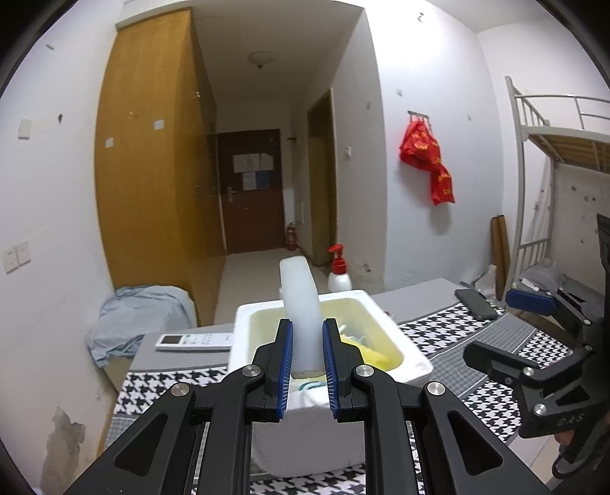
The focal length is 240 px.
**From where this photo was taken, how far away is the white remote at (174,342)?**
Close to 43.4 centimetres.

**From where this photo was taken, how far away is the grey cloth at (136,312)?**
Close to 101.2 centimetres.

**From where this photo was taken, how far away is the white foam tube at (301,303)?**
Close to 12.5 centimetres.

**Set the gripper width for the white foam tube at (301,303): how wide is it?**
1.7 centimetres or so.

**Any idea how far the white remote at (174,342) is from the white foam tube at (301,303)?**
Around 44.6 centimetres, point to point.

